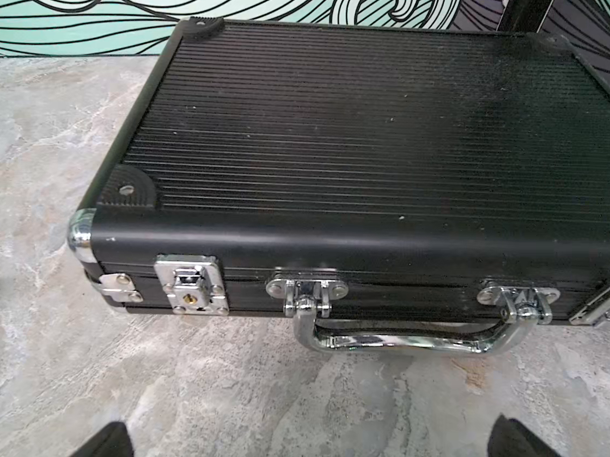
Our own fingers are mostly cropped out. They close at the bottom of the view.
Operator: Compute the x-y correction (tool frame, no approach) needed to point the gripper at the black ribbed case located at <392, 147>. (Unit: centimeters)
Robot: right by 4.8 and up by 3.8
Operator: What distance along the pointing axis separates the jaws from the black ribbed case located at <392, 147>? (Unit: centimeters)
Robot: 13.3
